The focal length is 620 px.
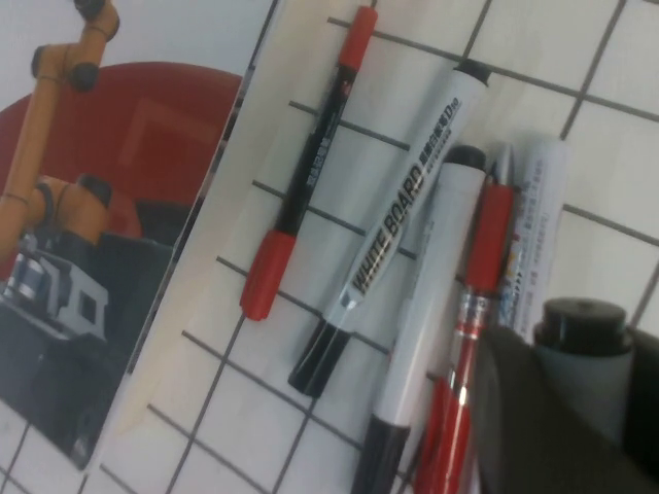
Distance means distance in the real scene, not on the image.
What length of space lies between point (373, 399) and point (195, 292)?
100mm

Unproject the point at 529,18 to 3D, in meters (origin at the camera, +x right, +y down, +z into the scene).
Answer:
(0.083, -0.094, 0.249)

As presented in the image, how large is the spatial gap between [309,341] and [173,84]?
0.127m

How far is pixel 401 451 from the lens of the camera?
246 mm

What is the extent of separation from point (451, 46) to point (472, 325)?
0.117 meters

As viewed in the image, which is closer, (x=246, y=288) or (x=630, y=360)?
(x=630, y=360)

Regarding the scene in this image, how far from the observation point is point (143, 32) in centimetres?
28.3

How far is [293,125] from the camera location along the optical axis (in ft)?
0.957

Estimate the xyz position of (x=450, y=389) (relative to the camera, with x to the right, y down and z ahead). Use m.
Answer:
(0.049, 0.052, 0.239)

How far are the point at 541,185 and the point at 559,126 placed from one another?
2.8 centimetres

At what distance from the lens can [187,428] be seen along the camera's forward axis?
1.001 feet

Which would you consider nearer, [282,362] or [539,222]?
[539,222]

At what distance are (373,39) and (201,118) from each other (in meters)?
0.084

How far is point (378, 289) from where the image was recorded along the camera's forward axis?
264 millimetres

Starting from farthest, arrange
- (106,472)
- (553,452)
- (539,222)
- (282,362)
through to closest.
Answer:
1. (106,472)
2. (282,362)
3. (539,222)
4. (553,452)

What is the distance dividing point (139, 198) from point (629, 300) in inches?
7.95

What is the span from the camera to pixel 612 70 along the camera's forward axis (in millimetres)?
234

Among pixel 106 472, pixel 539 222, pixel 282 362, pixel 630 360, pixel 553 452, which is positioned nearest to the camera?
pixel 553 452

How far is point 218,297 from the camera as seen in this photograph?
0.987 ft

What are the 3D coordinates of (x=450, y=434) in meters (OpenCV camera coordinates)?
(0.049, 0.068, 0.235)

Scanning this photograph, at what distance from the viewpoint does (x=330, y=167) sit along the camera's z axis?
282 millimetres

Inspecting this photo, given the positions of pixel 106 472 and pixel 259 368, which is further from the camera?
pixel 106 472

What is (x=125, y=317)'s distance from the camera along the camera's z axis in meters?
0.279
